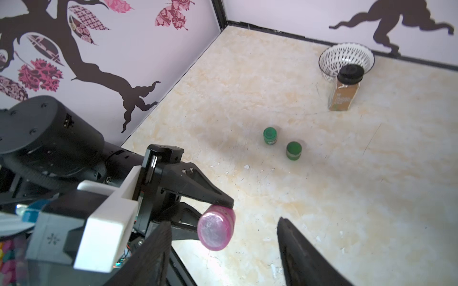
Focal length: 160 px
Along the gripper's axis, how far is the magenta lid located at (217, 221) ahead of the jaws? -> About 0.036 m, forward only.
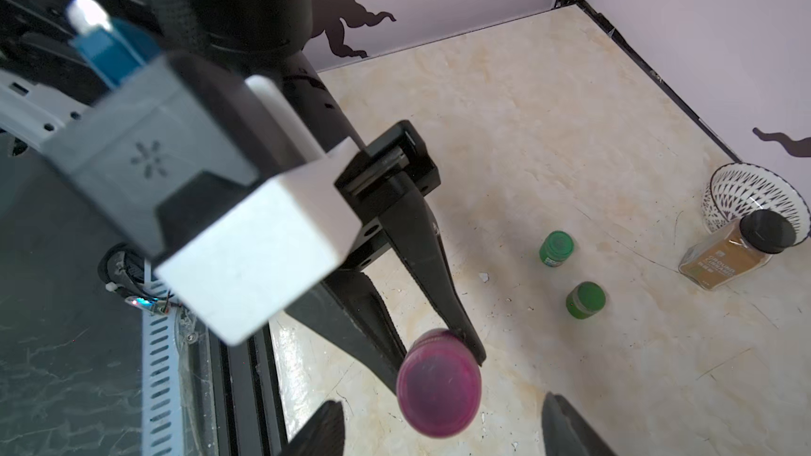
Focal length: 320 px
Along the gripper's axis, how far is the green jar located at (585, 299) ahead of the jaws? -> About 0.228 m, forward only.
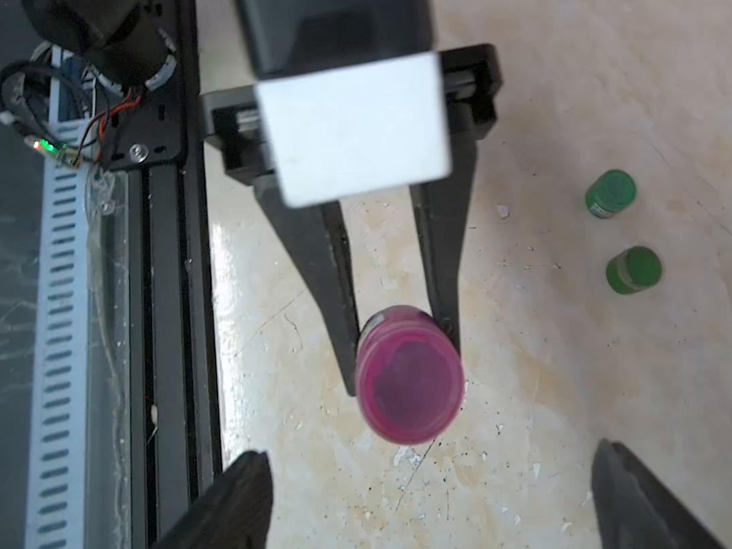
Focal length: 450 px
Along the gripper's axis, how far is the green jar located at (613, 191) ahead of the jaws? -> About 0.301 m, forward only.
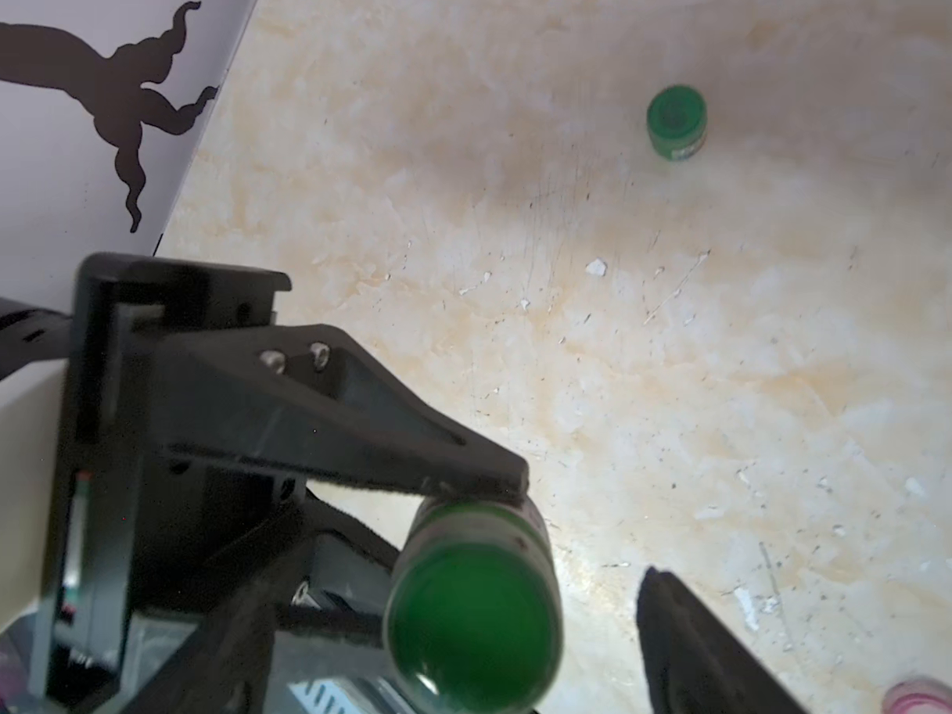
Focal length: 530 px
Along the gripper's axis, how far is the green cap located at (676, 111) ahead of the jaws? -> About 0.268 m, forward only.
